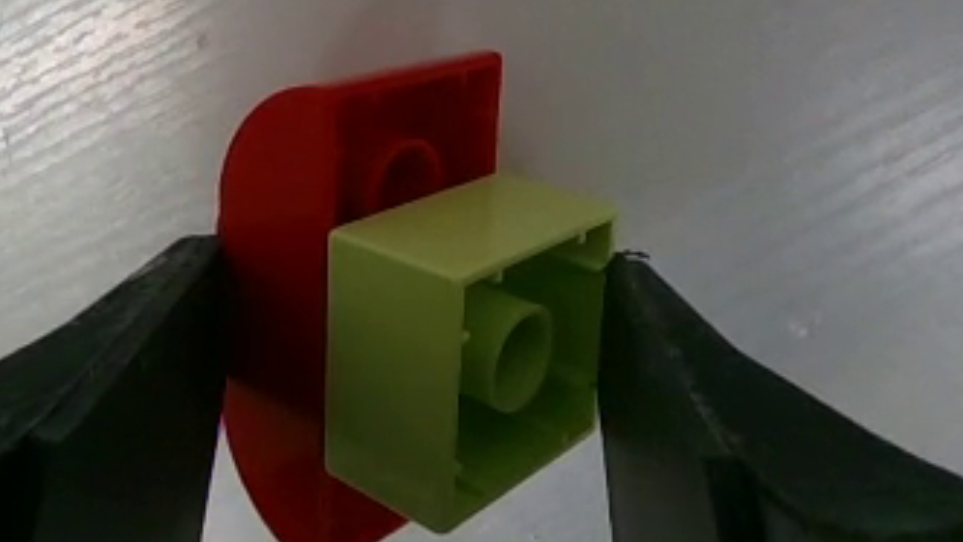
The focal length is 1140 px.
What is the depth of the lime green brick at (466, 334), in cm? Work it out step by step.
True size ≈ 4.1 cm
Edge pixels: (457, 524), (475, 182)
Size in pixels = √((475 - 457)² + (524 - 182)²) = 342 px
Distance from the camera = focal length × true size / size in pixels = 1140 × 4.1 / 342 = 13.7 cm
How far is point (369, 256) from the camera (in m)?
0.126
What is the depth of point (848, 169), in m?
0.168
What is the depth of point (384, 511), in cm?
14.8
